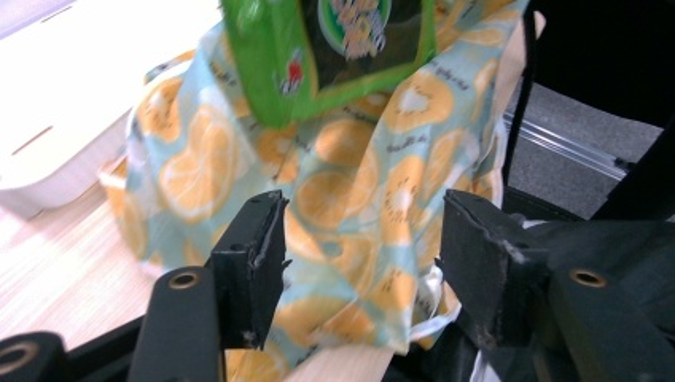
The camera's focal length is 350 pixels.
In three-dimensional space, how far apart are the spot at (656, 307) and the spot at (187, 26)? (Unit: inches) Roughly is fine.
That's roughly 18 in.
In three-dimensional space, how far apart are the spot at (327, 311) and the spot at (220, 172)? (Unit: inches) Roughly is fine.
That's roughly 3 in.
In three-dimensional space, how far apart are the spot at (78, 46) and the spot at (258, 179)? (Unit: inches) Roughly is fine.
That's roughly 11 in.
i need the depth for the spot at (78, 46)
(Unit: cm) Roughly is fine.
Around 32 cm.
